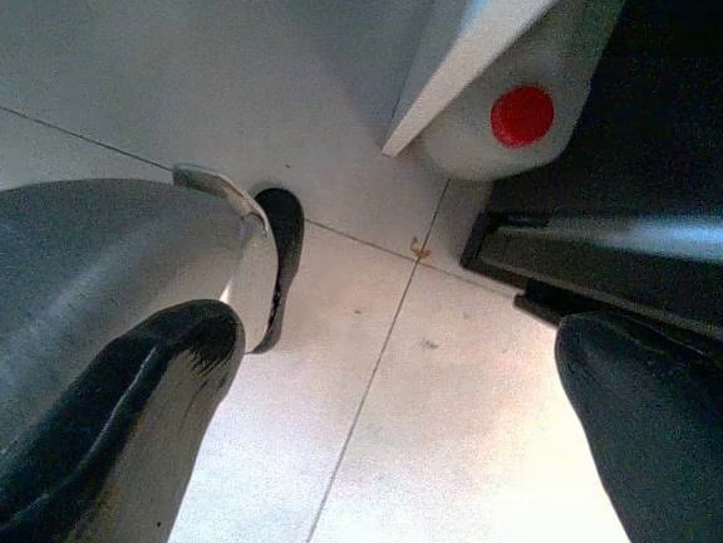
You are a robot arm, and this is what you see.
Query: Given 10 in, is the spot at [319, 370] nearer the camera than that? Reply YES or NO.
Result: NO.
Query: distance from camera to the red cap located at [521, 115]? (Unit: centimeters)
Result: 40.7 cm.
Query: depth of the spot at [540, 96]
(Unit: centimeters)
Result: 40.4 cm.
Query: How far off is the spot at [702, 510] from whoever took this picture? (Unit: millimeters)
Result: 66 mm.
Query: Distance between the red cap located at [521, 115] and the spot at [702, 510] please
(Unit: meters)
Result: 0.385 m.
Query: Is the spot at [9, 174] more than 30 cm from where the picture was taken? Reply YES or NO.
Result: YES.
